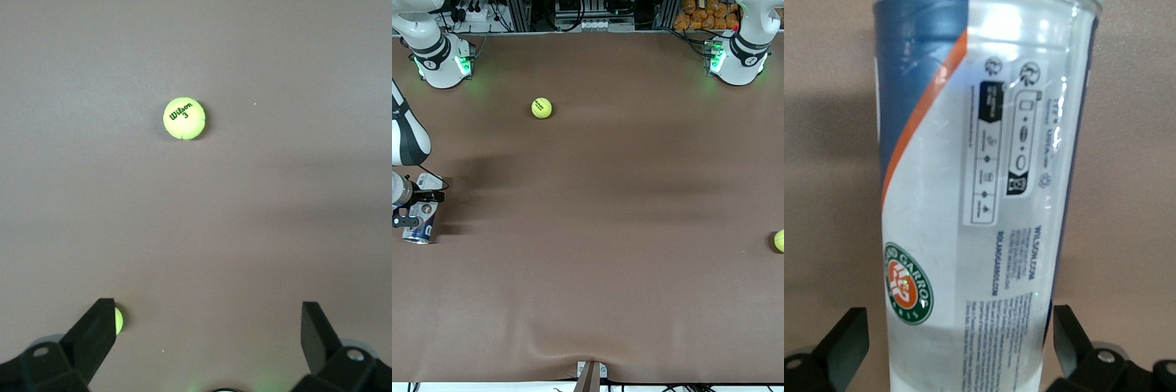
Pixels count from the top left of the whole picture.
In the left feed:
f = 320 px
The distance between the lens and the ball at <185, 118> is 0.496 m.
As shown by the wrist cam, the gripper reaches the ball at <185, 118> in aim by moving up.
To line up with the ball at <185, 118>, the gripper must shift left.
